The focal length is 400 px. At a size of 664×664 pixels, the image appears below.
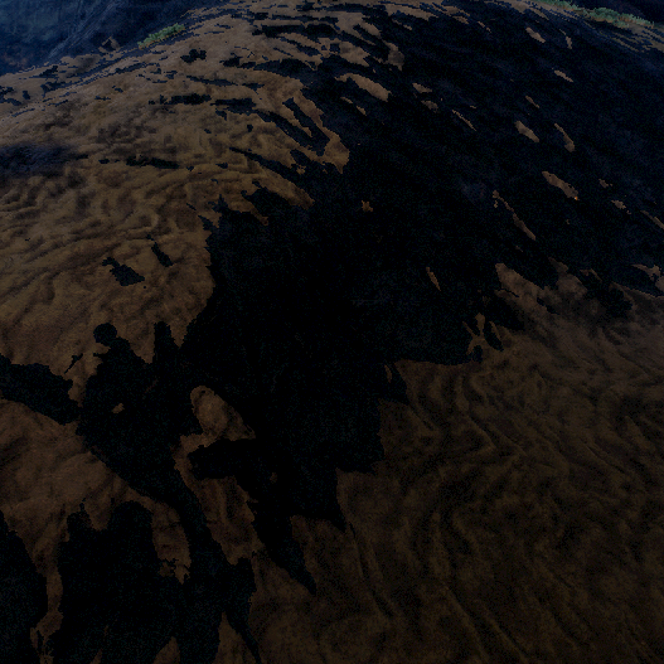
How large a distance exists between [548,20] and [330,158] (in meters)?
7.36

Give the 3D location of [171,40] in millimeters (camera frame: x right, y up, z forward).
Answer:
(-3207, 5912, 8078)

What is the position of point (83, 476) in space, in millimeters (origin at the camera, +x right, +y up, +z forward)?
(-1223, -713, 2141)

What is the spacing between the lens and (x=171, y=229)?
3247 mm

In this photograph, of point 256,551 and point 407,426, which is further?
point 407,426

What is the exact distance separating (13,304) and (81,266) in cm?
45

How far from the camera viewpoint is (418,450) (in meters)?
3.12

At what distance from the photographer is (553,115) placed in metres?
6.64

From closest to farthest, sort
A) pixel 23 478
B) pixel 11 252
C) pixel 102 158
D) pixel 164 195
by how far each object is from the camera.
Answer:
pixel 23 478
pixel 11 252
pixel 164 195
pixel 102 158

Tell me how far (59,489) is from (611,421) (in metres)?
3.85

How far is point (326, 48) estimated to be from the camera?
657cm

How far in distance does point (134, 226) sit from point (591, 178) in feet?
21.3

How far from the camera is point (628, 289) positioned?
4888 millimetres

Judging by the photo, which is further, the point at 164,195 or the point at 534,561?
the point at 164,195

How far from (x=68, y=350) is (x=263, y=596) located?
5.71 feet

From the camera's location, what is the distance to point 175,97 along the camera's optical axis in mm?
5358

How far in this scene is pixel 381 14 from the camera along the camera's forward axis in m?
7.56

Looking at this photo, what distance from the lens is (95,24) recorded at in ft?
43.8

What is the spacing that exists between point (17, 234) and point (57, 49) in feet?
55.7

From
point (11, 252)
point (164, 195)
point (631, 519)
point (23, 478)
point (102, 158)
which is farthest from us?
point (102, 158)

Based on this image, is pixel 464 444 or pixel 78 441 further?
pixel 464 444

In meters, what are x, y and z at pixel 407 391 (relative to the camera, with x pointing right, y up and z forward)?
(0.68, -0.51, 3.55)

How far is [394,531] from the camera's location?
2.55m
